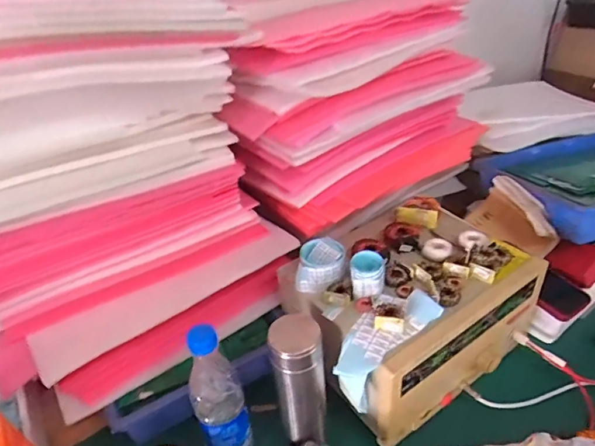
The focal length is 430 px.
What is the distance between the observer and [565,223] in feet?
2.31

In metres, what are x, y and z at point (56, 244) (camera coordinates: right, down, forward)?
(-0.321, 0.029, 0.574)

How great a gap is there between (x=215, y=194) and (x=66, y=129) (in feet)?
0.70

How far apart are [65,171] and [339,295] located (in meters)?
0.39

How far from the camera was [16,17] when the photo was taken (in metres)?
0.44

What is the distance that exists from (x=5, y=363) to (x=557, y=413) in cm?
74.2

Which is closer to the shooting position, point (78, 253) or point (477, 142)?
point (78, 253)

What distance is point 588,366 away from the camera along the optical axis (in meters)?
0.63

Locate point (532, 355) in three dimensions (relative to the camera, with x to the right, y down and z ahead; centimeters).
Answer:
(35.1, 19.8, 64.4)

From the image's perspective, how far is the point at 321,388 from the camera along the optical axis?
535mm

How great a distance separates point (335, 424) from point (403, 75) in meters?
0.50

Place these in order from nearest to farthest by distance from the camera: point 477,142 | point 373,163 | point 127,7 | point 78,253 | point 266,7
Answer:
1. point 127,7
2. point 78,253
3. point 373,163
4. point 477,142
5. point 266,7

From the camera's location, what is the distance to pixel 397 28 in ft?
2.25

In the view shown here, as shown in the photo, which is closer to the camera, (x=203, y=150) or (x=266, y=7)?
(x=203, y=150)

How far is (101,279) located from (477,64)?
0.67 metres

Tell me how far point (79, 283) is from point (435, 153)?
0.65 metres

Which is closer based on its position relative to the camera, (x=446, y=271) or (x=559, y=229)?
(x=446, y=271)

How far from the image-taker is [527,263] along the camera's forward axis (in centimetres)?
60.1

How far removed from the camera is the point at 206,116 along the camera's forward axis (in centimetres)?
62.9

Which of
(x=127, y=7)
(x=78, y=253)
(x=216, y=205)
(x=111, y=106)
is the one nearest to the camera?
(x=127, y=7)

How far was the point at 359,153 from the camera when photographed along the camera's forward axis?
28.34 inches

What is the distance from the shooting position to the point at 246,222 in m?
0.71

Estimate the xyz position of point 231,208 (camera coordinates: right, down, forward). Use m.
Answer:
(-0.105, -0.024, 0.686)
